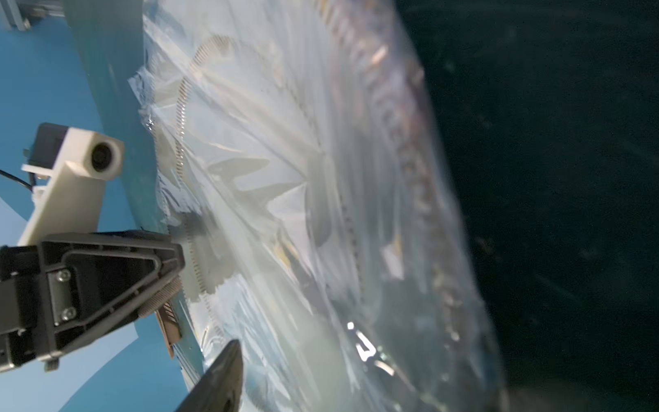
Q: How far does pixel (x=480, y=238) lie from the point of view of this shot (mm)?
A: 70 mm
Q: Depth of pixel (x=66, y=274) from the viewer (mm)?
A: 152 mm
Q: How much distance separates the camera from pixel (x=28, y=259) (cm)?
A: 14.8 cm
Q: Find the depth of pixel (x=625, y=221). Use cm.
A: 5.3 cm
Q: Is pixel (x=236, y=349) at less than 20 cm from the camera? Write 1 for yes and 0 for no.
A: 1
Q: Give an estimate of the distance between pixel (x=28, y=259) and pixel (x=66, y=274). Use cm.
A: 2.2 cm
